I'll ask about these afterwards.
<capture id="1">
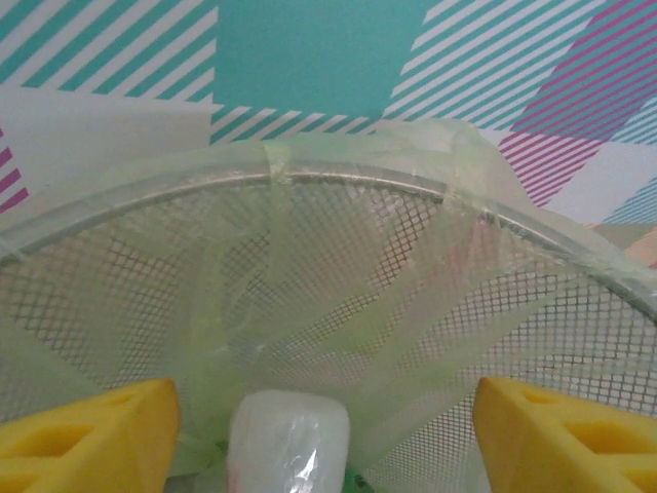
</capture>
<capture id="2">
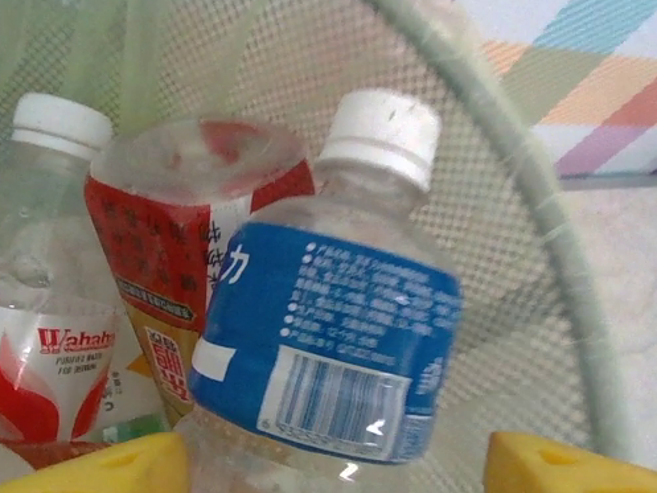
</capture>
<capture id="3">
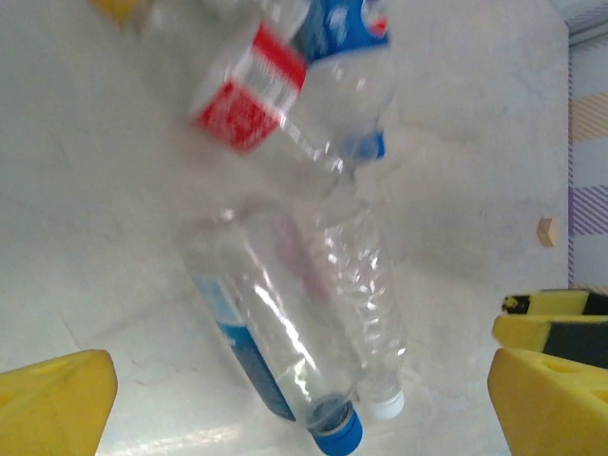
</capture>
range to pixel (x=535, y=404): 77 mm.
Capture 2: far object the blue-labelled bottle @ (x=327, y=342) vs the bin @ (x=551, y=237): The bin.
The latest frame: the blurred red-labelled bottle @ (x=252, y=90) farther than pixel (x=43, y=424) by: 99 mm.
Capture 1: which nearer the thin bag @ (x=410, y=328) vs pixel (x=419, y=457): The thin bag @ (x=410, y=328).
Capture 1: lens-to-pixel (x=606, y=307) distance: 141 mm.
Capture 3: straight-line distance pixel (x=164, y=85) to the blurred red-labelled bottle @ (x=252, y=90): 63 mm.
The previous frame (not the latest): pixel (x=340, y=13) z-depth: 152 mm.
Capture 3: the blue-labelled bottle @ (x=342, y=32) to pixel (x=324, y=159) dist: 84 mm.
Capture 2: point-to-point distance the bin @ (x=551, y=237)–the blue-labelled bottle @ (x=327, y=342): 66 mm.
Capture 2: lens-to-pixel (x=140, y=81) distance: 188 mm.
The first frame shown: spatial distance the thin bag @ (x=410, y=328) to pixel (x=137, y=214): 130 mm.
